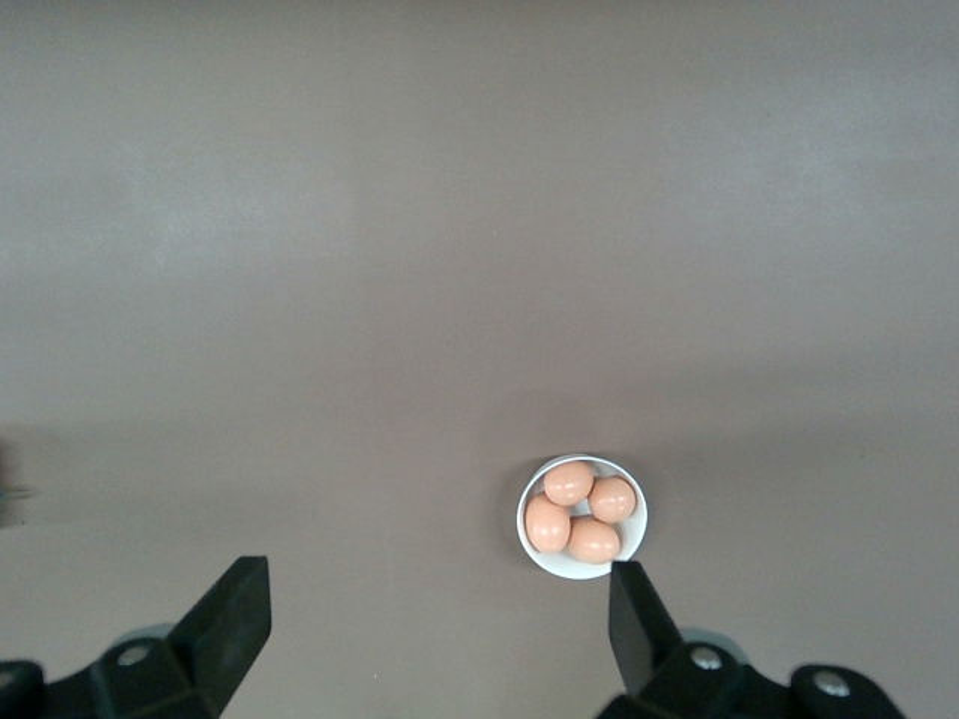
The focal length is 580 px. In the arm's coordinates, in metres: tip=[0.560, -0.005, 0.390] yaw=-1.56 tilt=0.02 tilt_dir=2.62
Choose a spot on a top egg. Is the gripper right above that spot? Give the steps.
Top egg: pixel (567, 483)
Where the gripper would land: (472, 369)
Error right in the picture ≈ 0.084 m
Error up in the picture ≈ -0.096 m
Picture right, in the arm's axes = (cos(yaw), sin(yaw)) = (cos(-1.56), sin(-1.56)) = (0.011, -1.000)
Picture up, in the arm's axes = (-sin(yaw), cos(yaw)) = (1.000, 0.011)
Move = error right * picture right + error up * picture up = 0.084 * (0.011, -1.000) + (-0.096) * (1.000, 0.011) = (-0.095, -0.085) m
New position = tip + move = (0.560, -0.005) + (-0.095, -0.085) = (0.465, -0.090) m
Distance to move = sqrt((-0.095)^2 + (-0.085)^2) = 0.127 m
Lined up (within 0.02 m)? 0.127 >= 0.02, so no
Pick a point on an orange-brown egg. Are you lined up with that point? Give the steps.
Orange-brown egg: pixel (594, 539)
Where the gripper would land: (472, 369)
Error right in the picture ≈ 0.109 m
Error up in the picture ≈ -0.149 m
Picture right, in the arm's axes = (cos(yaw), sin(yaw)) = (cos(-1.56), sin(-1.56)) = (0.011, -1.000)
Picture up, in the arm's axes = (-sin(yaw), cos(yaw)) = (1.000, 0.011)
Move = error right * picture right + error up * picture up = 0.109 * (0.011, -1.000) + (-0.149) * (1.000, 0.011) = (-0.148, -0.111) m
New position = tip + move = (0.560, -0.005) + (-0.148, -0.111) = (0.412, -0.116) m
Distance to move = sqrt((-0.148)^2 + (-0.111)^2) = 0.185 m
Lined up (within 0.02 m)? 0.185 >= 0.02, so no
